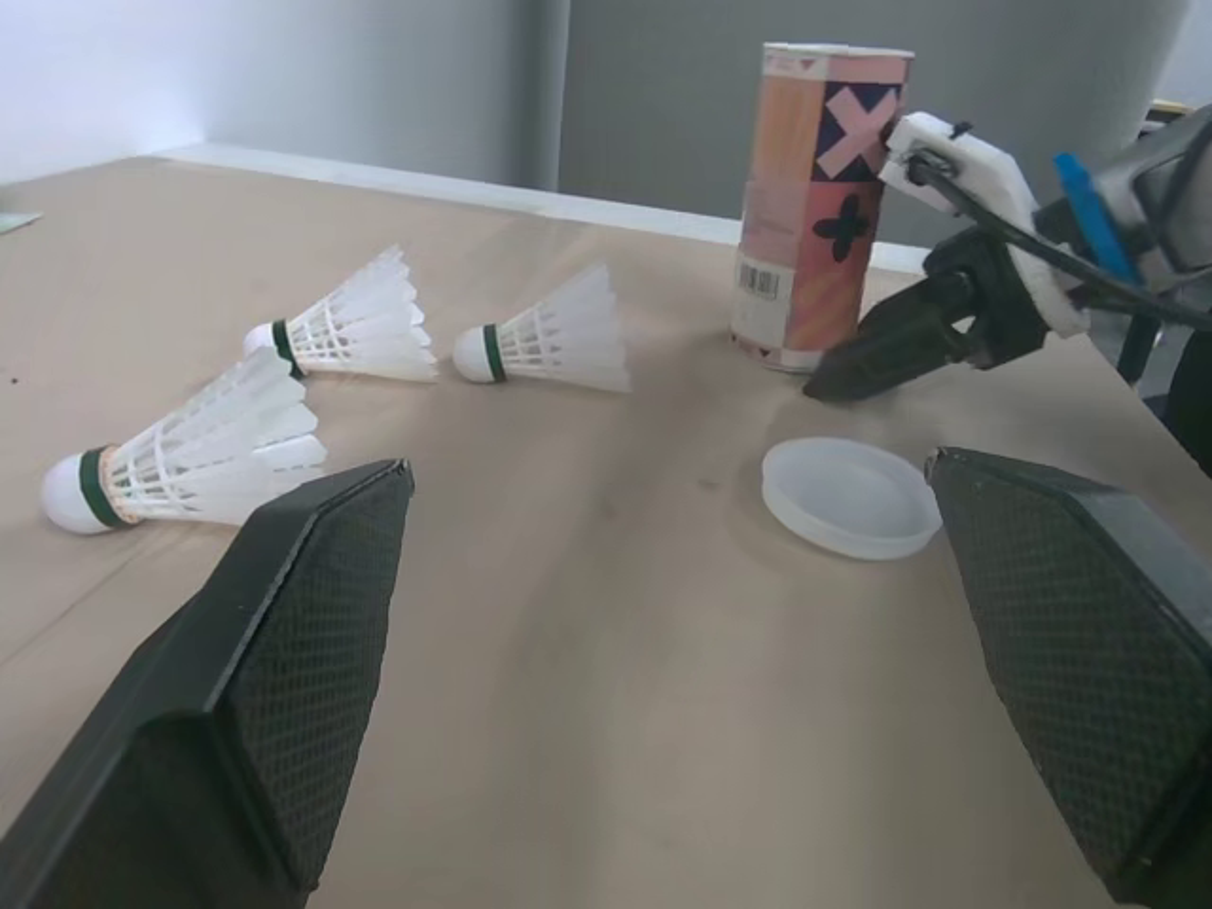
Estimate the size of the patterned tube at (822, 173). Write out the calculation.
Physical size ≈ 15.0 cm
Endpoints: (796, 371), (839, 47)
Apparent size = √((839 - 796)² + (371 - 47)²) = 327 px
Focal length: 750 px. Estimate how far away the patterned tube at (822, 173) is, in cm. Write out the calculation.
Distance from the camera = focal length · physical size / apparent size = 750 · 15.0 / 327 = 34.4 cm
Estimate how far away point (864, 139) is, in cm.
33.7
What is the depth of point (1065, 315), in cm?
30.1
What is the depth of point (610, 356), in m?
0.346
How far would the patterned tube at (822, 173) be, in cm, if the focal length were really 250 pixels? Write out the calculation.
Distance from the camera = focal length · physical size / apparent size = 250 · 15.0 / 327 = 11.5 cm
